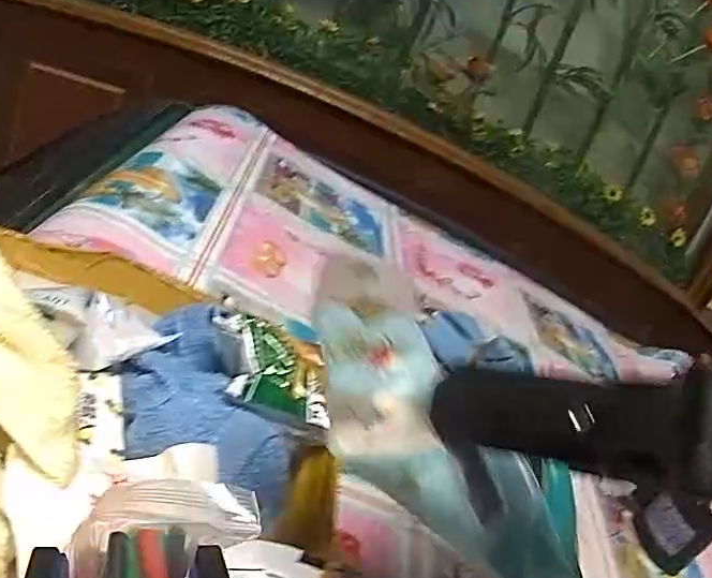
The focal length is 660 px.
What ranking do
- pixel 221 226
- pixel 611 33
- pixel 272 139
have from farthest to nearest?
pixel 611 33 > pixel 272 139 > pixel 221 226

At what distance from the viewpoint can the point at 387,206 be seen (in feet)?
2.387

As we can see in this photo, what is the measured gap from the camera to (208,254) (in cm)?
43.2

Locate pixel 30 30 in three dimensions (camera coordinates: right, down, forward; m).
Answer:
(-0.642, -0.584, 1.225)

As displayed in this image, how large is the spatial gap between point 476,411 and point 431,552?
182 millimetres

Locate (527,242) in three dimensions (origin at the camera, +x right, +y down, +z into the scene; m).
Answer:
(0.392, -0.111, 1.466)

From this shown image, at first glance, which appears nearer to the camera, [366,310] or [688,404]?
[688,404]

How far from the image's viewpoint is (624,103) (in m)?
1.453

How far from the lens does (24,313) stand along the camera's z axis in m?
0.203

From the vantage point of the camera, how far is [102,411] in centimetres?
23.1

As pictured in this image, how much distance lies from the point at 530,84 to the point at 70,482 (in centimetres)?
144.8

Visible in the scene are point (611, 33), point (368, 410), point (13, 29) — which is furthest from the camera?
point (611, 33)

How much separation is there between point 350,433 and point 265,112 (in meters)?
1.266

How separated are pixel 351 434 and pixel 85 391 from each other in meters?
0.133

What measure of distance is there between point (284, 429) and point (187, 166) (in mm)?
333

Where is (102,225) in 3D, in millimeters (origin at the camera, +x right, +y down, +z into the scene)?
(-155, -42, 389)

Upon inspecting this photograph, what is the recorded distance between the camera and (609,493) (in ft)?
1.467

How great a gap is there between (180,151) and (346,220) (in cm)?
17.0

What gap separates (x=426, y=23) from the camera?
1365mm

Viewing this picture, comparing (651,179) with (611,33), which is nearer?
(611,33)

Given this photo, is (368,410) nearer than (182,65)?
Yes

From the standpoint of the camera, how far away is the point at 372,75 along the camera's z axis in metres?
1.403

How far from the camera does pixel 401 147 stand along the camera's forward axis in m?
1.375
